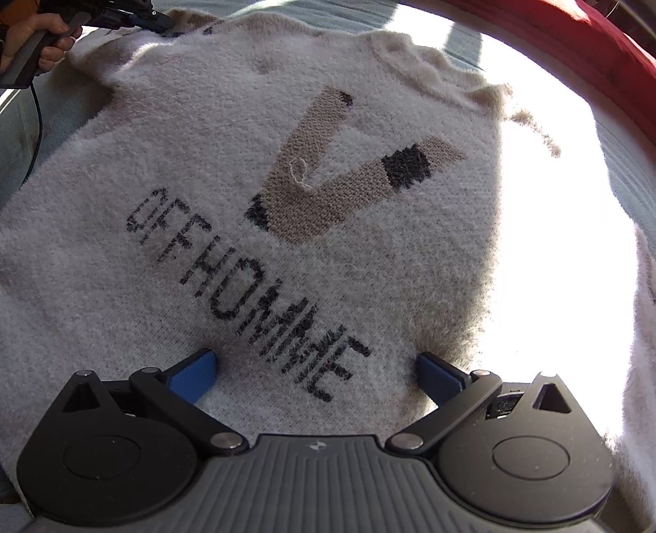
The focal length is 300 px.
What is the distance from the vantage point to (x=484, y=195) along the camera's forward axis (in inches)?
6.39

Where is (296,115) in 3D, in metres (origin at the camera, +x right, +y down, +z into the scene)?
(-0.013, -0.110, 0.182)

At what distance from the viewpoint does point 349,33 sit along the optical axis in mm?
240

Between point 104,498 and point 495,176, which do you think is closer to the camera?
point 104,498

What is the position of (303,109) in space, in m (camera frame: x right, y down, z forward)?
(-0.009, -0.117, 0.184)

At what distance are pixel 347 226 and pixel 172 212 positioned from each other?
9.8 cm

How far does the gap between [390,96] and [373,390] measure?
7.80 inches

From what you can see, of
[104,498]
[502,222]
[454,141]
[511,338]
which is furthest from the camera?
[454,141]

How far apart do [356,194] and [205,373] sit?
4.62 inches

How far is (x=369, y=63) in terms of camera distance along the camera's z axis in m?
0.208

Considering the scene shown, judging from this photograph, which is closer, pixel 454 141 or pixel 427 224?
pixel 427 224

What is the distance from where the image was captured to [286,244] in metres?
0.151

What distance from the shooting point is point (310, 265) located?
0.484ft

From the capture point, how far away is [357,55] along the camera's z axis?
8.46 inches

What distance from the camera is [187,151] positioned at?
173 mm

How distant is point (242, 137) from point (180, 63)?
14.6 centimetres

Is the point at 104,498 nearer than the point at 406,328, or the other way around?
the point at 104,498

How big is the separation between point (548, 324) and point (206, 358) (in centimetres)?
17.8

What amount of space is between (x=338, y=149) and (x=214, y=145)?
0.078 meters

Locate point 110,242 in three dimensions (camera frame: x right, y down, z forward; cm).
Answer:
(-12.3, -2.4, 15.2)

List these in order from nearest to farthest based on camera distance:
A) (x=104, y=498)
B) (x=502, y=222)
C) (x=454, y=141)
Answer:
(x=104, y=498) < (x=502, y=222) < (x=454, y=141)

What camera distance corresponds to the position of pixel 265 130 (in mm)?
177

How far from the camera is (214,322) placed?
139 millimetres
